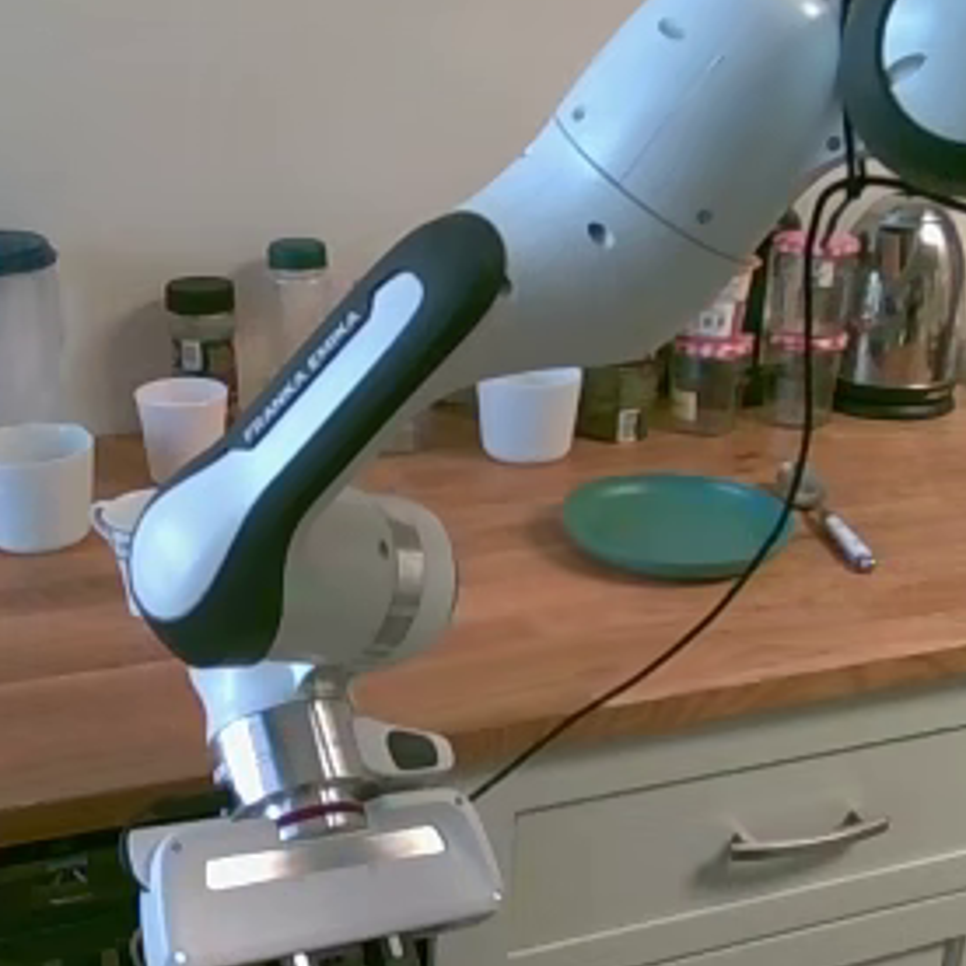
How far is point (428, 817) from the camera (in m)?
0.781
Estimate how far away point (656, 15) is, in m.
0.598
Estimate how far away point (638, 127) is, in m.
0.590
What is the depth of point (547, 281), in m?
0.603
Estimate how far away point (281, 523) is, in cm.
64.0
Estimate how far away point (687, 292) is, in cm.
62.1
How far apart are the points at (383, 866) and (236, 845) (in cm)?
8.2
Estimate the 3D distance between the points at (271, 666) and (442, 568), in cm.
11.0
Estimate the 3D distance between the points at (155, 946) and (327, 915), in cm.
9.0
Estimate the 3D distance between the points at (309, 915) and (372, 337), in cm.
30.1
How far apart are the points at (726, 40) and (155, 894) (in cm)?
47.3
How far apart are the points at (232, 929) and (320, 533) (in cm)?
20.4
